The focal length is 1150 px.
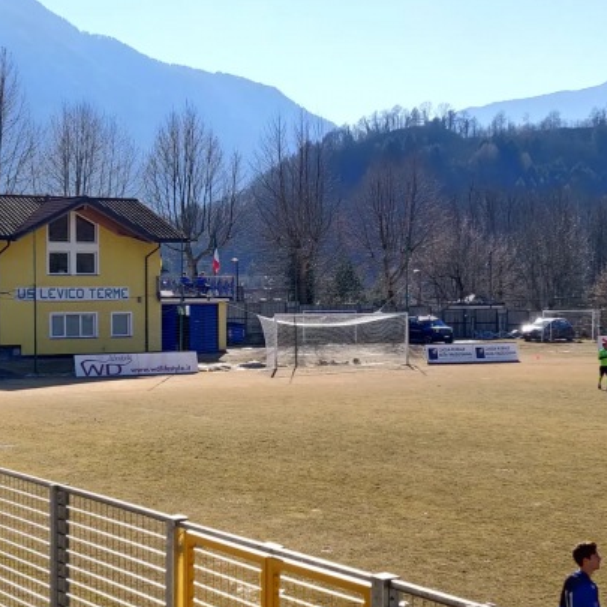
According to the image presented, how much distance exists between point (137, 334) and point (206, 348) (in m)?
4.35

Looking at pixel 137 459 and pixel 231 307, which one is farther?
pixel 231 307

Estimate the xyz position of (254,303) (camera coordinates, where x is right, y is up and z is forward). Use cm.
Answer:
(-337, 0, 7797)

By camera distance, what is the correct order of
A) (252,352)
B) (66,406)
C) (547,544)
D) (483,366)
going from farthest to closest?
1. (252,352)
2. (483,366)
3. (66,406)
4. (547,544)

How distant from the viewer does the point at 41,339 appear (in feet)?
189

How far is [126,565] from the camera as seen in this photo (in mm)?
11942

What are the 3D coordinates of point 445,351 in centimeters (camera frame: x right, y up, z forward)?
(688, -232, 5527)

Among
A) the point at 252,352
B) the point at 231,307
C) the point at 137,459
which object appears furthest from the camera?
the point at 231,307

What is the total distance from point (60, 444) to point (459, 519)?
1127 centimetres

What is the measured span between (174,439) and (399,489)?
26.4 feet

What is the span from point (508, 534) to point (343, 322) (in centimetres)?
4153

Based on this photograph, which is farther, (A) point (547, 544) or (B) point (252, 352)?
(B) point (252, 352)

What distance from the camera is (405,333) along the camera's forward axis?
5627 centimetres

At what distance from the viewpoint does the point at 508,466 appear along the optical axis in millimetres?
21394

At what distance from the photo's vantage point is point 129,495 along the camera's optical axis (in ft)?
58.6

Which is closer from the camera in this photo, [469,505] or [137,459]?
[469,505]

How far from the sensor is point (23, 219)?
58.4 metres

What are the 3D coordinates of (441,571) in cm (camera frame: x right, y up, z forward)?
(157, -306, 1299)

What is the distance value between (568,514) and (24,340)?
145 ft

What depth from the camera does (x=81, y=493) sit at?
734 cm

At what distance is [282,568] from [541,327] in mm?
68052

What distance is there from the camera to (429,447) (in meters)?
24.2

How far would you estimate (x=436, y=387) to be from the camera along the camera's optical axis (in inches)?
1609
